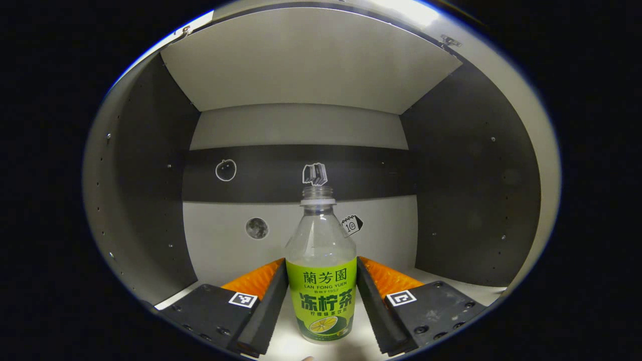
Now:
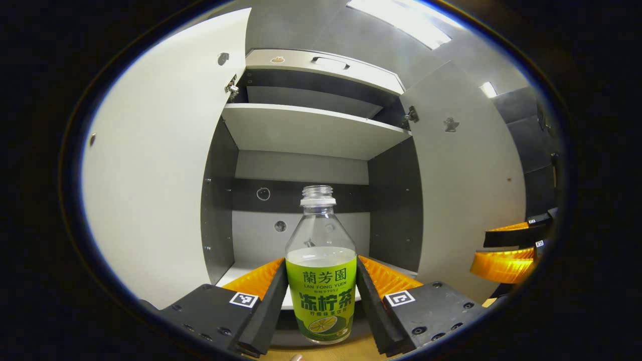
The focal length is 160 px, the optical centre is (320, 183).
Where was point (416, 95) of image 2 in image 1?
out of view
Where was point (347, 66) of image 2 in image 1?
[342, 0]
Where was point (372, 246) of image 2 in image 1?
[420, 252]
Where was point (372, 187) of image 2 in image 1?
[415, 152]
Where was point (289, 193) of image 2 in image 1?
[274, 167]
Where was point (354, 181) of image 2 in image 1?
[385, 144]
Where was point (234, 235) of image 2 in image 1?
[188, 240]
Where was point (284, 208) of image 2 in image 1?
[264, 196]
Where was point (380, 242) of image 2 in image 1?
[437, 244]
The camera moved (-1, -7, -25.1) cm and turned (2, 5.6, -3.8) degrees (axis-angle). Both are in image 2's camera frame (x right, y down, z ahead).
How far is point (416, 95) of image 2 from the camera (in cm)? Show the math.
In image 1: out of view, so can't triangulate
Depth: about 33.6 cm
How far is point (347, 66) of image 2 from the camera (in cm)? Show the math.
In image 1: (342, 0)
Lens distortion: too large to triangulate
Depth: about 37.1 cm
